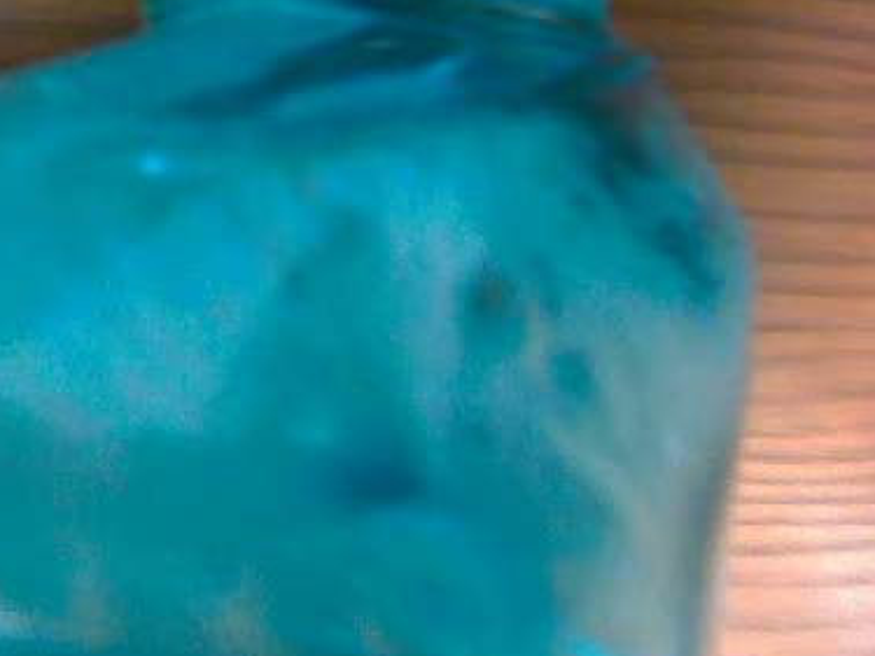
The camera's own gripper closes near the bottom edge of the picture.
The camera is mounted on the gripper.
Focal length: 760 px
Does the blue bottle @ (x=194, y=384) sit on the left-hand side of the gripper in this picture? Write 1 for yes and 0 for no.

1

